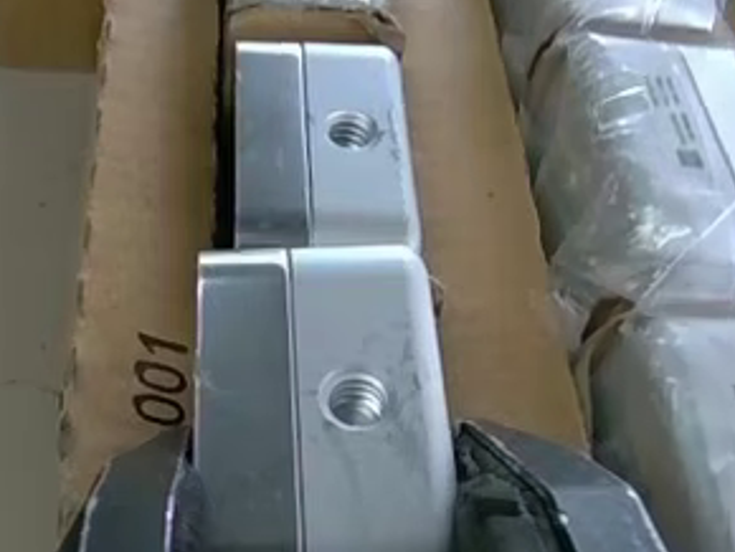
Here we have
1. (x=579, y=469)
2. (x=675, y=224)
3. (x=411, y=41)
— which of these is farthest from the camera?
(x=411, y=41)

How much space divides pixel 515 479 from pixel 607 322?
51 millimetres

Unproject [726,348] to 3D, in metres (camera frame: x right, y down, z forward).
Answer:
(0.041, 0.009, 0.121)

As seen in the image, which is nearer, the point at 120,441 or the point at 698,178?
the point at 120,441

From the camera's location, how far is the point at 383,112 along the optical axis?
5.29 inches

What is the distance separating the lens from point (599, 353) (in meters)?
0.128

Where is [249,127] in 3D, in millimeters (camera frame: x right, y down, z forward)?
(-15, -19, 129)

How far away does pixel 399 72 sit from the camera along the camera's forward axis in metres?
0.143

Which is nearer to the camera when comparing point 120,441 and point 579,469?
point 579,469

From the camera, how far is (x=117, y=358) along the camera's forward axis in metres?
0.115

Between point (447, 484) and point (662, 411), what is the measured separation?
0.041 meters

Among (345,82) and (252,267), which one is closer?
(252,267)

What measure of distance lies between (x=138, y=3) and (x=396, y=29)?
40 millimetres

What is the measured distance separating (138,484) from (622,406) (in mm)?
65

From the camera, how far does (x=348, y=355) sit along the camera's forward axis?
9.3cm

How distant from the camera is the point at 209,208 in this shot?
13.4cm

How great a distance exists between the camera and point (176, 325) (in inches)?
4.73

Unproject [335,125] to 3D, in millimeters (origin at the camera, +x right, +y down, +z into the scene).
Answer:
(-4, -19, 132)

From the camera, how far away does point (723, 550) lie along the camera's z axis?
0.337 ft

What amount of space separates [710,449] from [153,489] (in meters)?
0.063

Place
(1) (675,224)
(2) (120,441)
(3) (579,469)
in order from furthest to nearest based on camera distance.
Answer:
(1) (675,224) → (2) (120,441) → (3) (579,469)

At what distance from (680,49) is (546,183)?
0.027 m

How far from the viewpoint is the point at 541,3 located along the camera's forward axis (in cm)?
16.0
